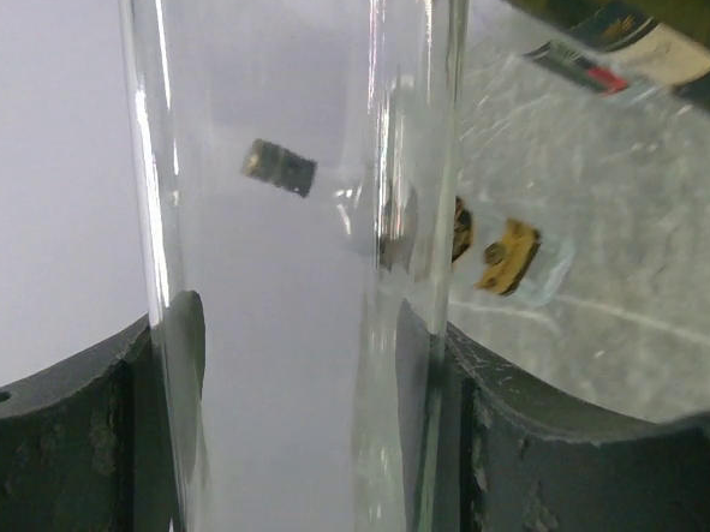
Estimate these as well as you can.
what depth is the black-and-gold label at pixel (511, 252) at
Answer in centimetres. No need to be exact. Roughly 41 centimetres.
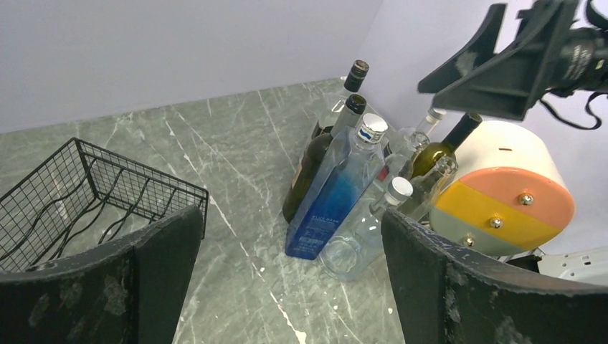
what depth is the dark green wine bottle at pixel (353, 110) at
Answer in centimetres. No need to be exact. Roughly 42 centimetres.
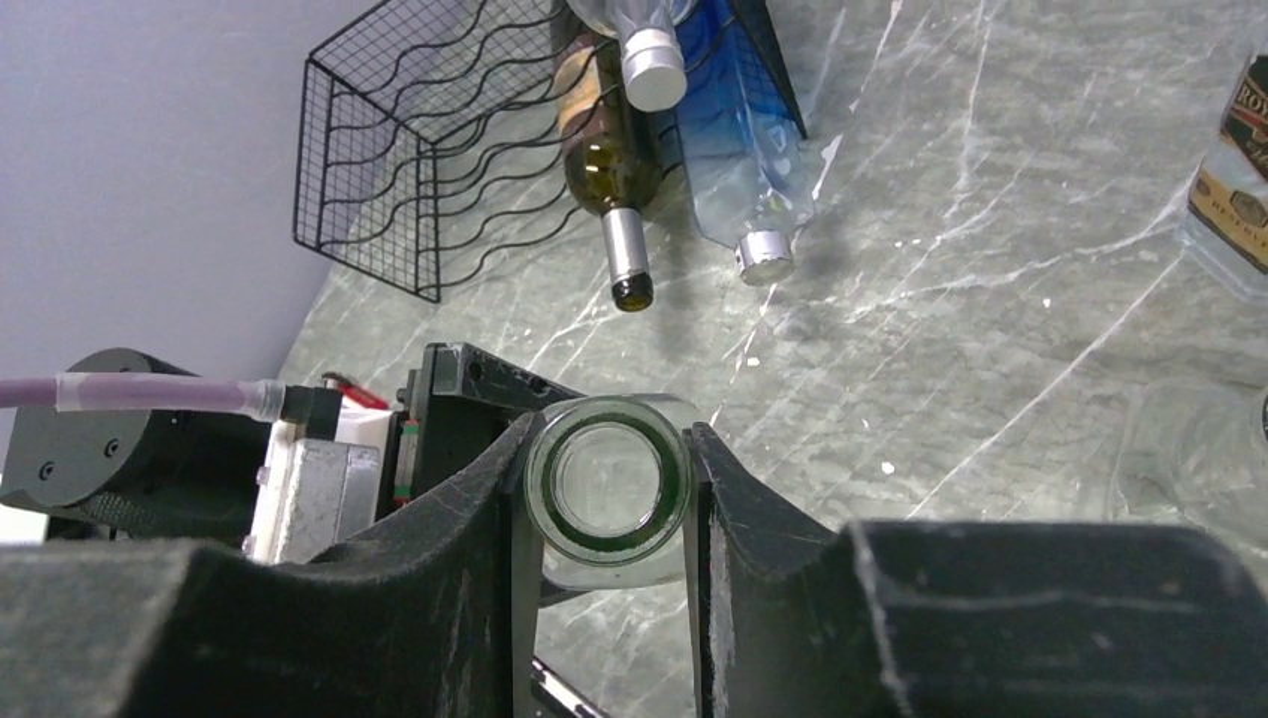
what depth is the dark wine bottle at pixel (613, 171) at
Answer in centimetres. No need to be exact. Roughly 47 centimetres.
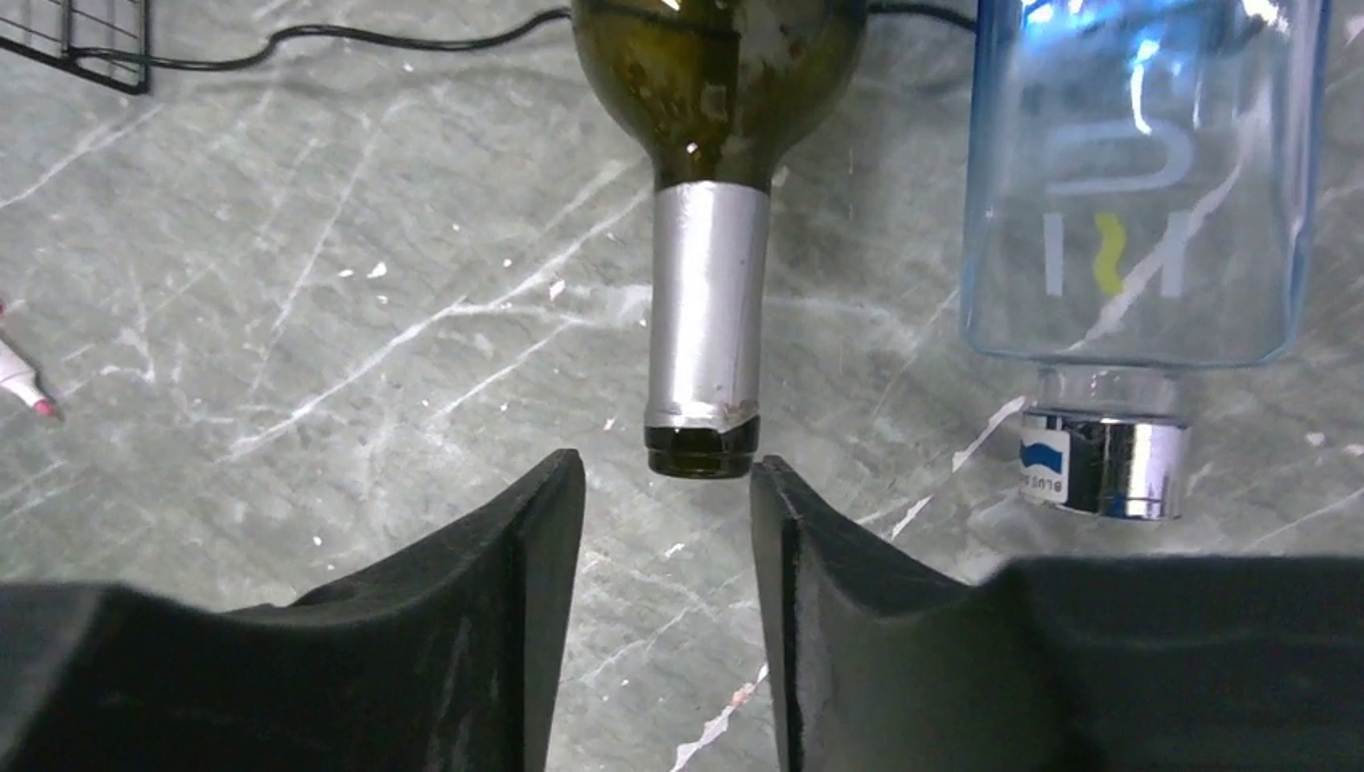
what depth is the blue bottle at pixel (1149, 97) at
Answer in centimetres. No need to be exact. Roughly 14 centimetres.
